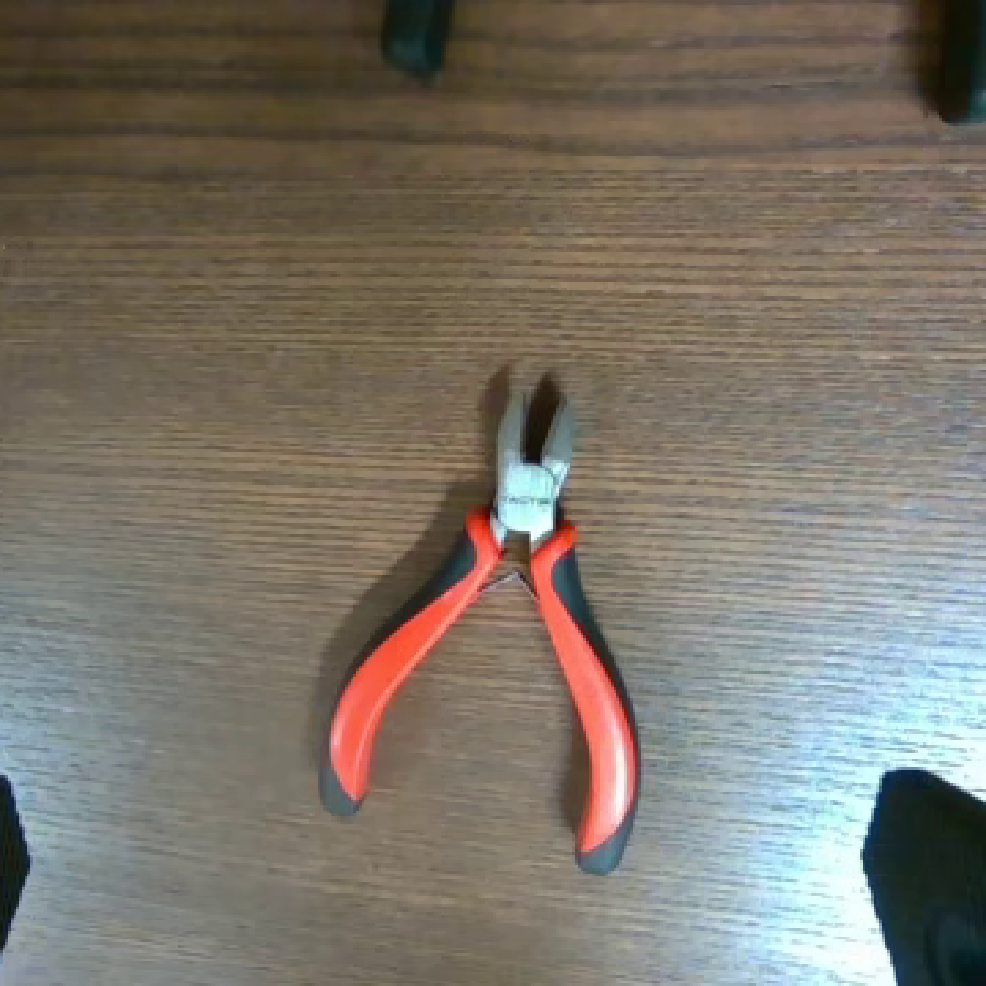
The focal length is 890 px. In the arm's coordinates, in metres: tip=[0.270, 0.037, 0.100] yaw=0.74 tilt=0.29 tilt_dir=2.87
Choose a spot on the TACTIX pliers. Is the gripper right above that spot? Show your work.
TACTIX pliers: at (529, 480)
Spot straight below the gripper: (509, 559)
Error right in the picture ~ 0.004 m
Error up in the picture ~ 0.019 m
Picture right, in the arm's axes = (cos(yaw), sin(yaw)) = (cos(0.74), sin(0.74)) = (0.738, 0.674)
Picture up, in the arm's axes = (-sin(yaw), cos(yaw)) = (-0.674, 0.738)
Move = error right * picture right + error up * picture up = 0.004 * (0.738, 0.674) + 0.019 * (-0.674, 0.738) = (-0.010, 0.017) m
New position = tip + move = (0.270, 0.037) + (-0.010, 0.017) = (0.260, 0.054) m
Distance to move = sqrt((-0.010)**2 + 0.017**2) = 0.01972 m
Lined up (within 0.02 m)? 0.01972 < 0.02, so yes
